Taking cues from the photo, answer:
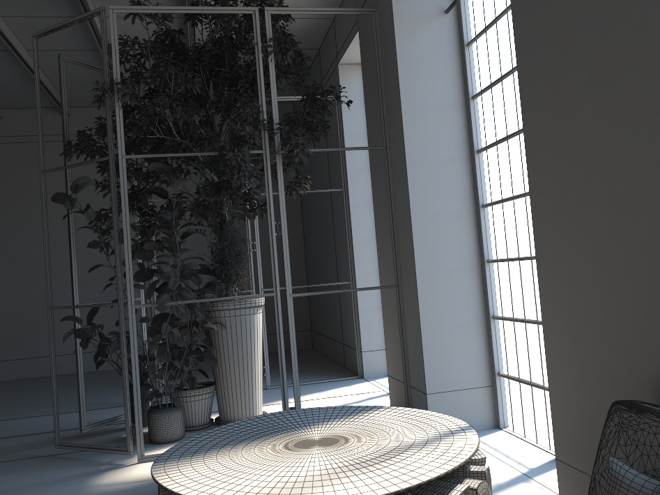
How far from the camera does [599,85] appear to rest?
7.81ft

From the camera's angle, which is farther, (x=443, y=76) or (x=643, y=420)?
(x=443, y=76)

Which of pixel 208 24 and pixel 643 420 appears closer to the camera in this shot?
pixel 643 420

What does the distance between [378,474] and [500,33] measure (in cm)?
307

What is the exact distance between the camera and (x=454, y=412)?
15.1ft

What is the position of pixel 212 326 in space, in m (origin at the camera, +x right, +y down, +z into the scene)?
(-0.98, 0.66, 5.17)

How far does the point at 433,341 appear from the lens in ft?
15.1

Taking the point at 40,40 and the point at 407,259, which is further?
the point at 40,40

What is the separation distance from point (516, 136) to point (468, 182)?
0.68 metres

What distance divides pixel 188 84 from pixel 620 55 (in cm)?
349

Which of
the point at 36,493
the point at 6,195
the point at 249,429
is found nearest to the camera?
the point at 249,429

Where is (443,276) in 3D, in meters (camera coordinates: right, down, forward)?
(0.86, 0.22, 4.66)

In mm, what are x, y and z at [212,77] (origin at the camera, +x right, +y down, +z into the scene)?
(-1020, -1478, 5372)

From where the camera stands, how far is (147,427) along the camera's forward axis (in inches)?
222

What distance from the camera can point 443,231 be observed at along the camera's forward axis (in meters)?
4.68

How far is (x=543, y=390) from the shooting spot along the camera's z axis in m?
4.05

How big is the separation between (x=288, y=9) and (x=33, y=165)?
266 inches

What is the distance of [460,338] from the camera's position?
15.3ft

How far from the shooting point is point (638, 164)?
2.21 meters

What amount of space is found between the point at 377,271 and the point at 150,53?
3.57m

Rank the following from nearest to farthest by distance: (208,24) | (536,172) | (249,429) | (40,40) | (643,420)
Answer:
1. (643,420)
2. (536,172)
3. (249,429)
4. (208,24)
5. (40,40)

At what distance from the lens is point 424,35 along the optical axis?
475 cm

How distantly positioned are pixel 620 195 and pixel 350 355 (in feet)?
19.1
